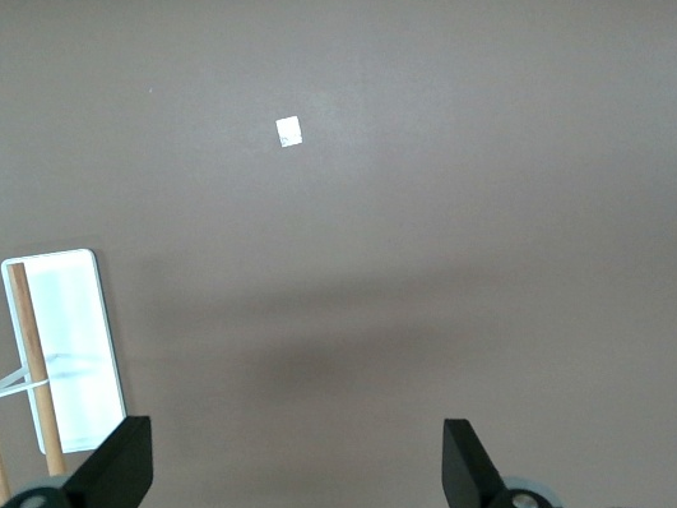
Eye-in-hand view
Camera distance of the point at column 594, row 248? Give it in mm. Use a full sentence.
The point at column 594, row 248 sits 580 mm from the camera.
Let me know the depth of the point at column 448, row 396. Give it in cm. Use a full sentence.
Along the camera's viewing axis, the point at column 448, row 396 is 59.8 cm out.
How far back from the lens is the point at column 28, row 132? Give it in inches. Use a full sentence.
From where the picture was taken, the point at column 28, row 132 is about 21.5 in away.
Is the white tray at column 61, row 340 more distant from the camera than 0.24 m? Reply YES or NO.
YES
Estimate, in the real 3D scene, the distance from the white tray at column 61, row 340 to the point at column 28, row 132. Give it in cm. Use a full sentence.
The distance from the white tray at column 61, row 340 to the point at column 28, row 132 is 24.2 cm.
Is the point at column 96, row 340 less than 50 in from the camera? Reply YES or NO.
YES
